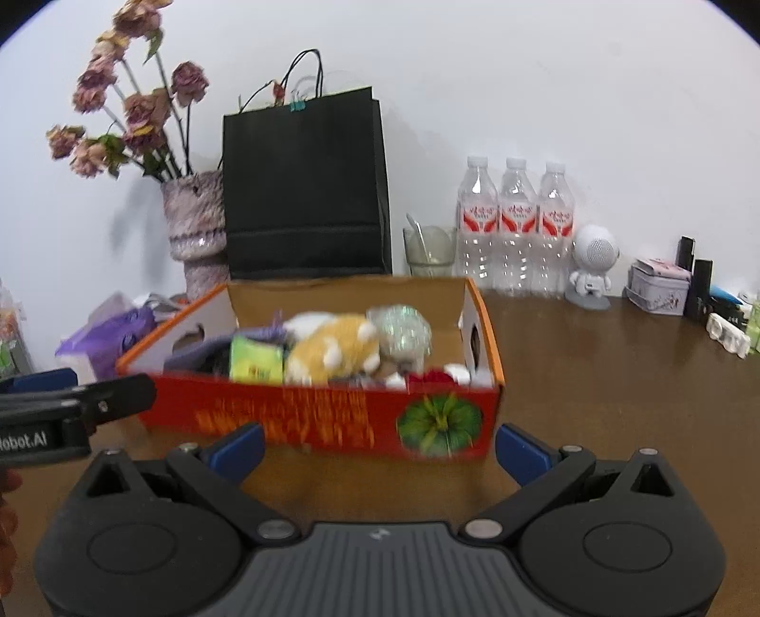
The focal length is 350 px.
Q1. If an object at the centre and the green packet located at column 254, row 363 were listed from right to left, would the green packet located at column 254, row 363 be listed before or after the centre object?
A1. after

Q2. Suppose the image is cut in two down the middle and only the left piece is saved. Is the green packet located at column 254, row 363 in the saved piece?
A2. yes

